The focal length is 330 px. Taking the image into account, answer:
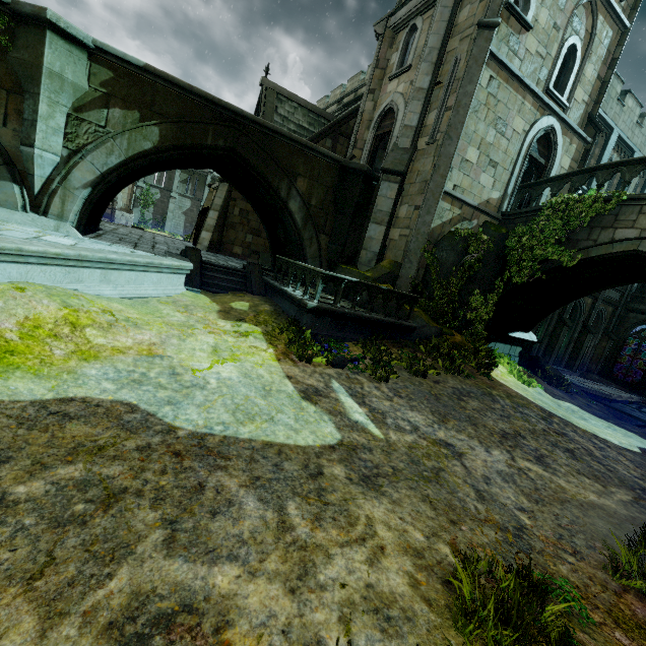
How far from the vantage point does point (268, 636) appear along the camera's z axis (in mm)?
2150

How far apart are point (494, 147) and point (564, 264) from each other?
5.08 m

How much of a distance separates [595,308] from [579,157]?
36.9ft

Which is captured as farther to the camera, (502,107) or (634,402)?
(634,402)

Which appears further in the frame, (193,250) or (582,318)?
(582,318)

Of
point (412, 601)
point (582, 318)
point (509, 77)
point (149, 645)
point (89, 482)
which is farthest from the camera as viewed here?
point (582, 318)

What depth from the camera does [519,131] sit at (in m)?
12.4

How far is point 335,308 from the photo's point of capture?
359 inches

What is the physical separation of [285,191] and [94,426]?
32.2 feet

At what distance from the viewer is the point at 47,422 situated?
3.47 m

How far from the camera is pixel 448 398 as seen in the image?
25.6 feet

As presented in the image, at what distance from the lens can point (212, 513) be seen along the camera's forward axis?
3018mm

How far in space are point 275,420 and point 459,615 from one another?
123 inches

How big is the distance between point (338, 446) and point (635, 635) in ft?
11.1

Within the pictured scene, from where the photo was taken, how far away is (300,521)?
3160 mm

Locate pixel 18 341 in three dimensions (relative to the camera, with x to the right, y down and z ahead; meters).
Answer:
(-4.21, 0.26, 4.50)

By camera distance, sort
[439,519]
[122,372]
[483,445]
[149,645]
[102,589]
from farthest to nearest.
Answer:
[483,445], [122,372], [439,519], [102,589], [149,645]

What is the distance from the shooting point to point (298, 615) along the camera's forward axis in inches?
91.4

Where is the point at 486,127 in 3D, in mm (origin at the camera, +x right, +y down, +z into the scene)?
(5846, -7025, 11639)

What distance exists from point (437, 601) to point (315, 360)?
514 centimetres

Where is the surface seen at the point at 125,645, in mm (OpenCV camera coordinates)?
(-1189, 1938, 1962)

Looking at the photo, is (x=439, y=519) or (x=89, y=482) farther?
(x=439, y=519)

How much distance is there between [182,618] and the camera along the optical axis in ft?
7.08
